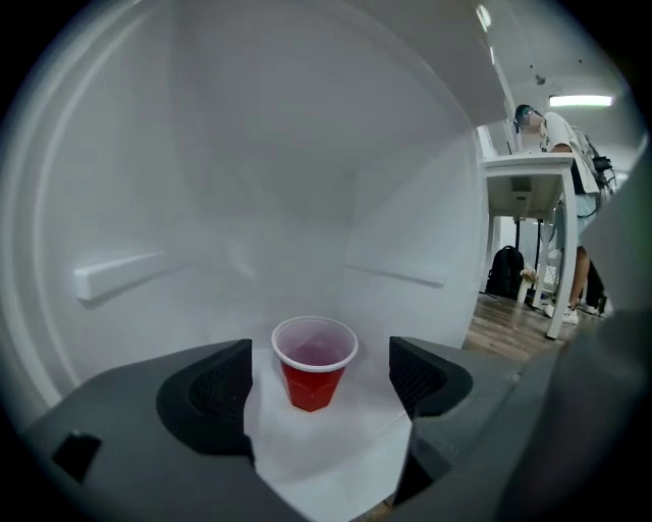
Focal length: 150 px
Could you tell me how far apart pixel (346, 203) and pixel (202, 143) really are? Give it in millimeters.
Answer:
196 millimeters.
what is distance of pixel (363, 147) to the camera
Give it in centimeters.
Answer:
16.5 centimeters.
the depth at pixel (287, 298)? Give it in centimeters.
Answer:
19.7 centimeters.
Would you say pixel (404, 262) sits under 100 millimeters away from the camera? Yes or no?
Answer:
No.
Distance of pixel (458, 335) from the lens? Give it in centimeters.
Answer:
10.3 centimeters.
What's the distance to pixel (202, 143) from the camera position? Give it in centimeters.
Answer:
11.7 centimeters.
